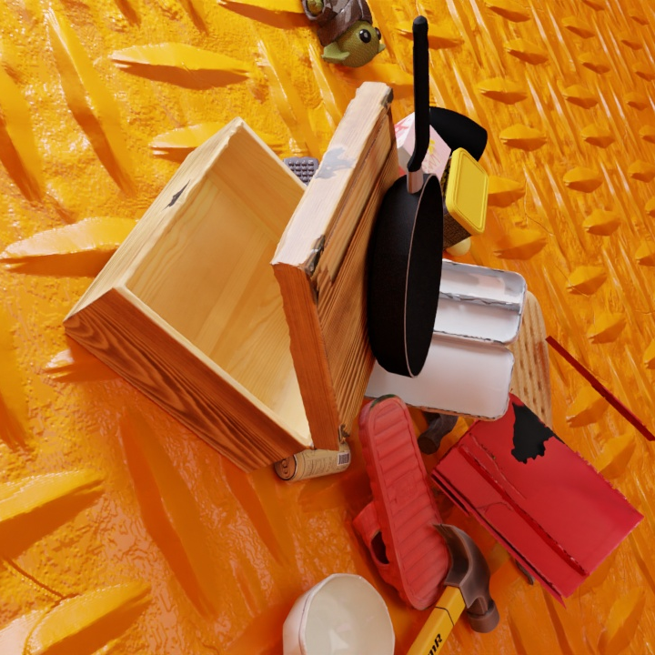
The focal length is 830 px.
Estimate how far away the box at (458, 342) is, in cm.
97.0
